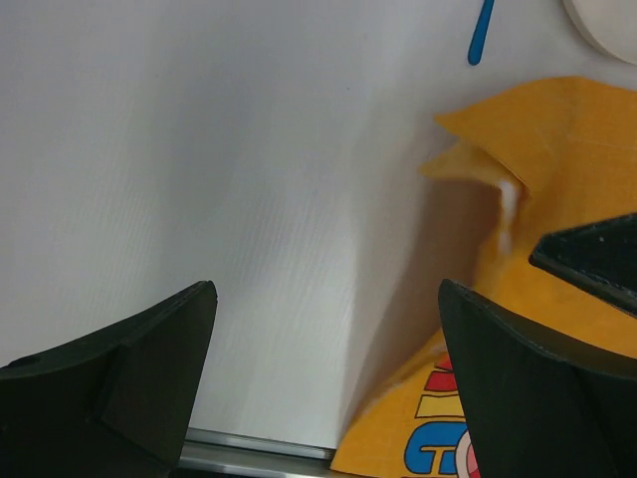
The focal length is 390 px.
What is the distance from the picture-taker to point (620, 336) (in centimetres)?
36.4

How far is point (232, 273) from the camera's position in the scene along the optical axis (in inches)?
12.02

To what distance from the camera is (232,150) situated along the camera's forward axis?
0.29 m

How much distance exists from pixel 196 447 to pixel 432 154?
317 millimetres

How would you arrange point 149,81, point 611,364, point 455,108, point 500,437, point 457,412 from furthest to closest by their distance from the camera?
point 457,412
point 455,108
point 149,81
point 500,437
point 611,364

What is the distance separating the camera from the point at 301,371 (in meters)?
0.33

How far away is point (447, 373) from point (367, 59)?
0.28 m

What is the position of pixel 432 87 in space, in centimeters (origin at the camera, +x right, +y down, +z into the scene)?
(8.7, -12.1, 30.8)

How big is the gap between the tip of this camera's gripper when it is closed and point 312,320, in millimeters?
183

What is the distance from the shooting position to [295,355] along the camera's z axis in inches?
12.93

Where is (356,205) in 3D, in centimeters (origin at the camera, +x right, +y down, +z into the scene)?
(2.7, -2.7, 31.4)

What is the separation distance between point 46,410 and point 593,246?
0.22 m

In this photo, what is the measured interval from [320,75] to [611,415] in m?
0.28

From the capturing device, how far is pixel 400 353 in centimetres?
34.8

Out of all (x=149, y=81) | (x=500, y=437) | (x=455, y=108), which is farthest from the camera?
(x=455, y=108)

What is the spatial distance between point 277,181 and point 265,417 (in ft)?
0.66

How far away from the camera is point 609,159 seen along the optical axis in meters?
0.33

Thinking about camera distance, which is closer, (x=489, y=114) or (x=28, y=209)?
(x=28, y=209)

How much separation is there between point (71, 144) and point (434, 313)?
1.031ft

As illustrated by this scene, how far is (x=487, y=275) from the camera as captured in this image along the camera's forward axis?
13.51 inches

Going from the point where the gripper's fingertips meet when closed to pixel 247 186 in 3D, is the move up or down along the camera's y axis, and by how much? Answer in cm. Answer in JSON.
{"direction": "up", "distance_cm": 5.9}

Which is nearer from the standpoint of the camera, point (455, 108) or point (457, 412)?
point (455, 108)

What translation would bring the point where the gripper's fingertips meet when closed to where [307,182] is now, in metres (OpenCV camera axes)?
(-0.014, -0.063, 0.154)

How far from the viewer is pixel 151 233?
0.29 meters

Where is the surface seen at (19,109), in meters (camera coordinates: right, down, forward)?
(-0.203, -0.087, 0.257)

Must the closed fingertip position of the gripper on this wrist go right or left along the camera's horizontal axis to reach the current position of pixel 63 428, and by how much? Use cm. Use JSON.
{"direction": "left", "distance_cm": 4.5}
